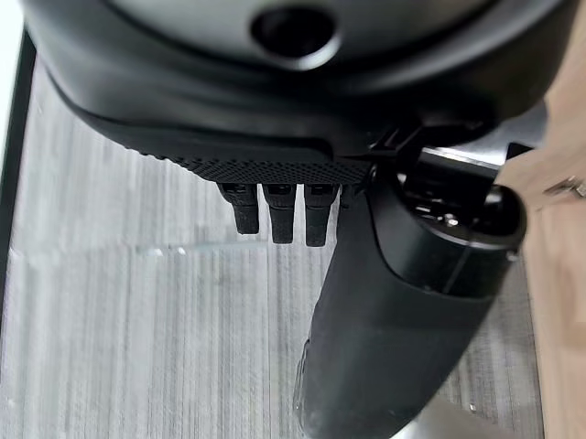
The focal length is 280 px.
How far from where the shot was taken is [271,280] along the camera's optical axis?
57.8 centimetres

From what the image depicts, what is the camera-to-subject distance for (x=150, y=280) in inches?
23.57

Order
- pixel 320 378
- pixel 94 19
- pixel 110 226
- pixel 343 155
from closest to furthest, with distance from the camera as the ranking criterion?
pixel 94 19, pixel 343 155, pixel 320 378, pixel 110 226

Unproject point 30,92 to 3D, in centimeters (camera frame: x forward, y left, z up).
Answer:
(71.3, 71.7, 35.8)

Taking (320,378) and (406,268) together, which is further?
(320,378)

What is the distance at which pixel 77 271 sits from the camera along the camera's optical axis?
0.612 metres

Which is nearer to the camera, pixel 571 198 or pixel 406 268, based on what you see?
pixel 406 268

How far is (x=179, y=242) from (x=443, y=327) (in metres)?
0.628

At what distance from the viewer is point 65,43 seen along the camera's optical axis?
0.042 meters

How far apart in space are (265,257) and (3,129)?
0.716 metres

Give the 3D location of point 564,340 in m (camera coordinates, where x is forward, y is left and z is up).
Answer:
(0.438, -0.412, -0.176)

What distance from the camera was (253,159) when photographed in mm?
69

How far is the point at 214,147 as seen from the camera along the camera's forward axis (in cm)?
6.2

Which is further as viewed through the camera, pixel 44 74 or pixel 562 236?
pixel 44 74

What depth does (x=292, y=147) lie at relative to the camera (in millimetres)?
60

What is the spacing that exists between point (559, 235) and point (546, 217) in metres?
0.035

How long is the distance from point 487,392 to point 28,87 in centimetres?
126.1

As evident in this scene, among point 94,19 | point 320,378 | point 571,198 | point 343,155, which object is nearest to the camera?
point 94,19

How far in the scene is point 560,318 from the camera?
44.1 cm

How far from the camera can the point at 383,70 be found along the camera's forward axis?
4.6cm

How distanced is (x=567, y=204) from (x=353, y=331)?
1.803 feet

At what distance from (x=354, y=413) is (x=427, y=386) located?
0.024 metres

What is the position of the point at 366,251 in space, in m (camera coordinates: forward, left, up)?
(0.063, -0.014, -0.005)
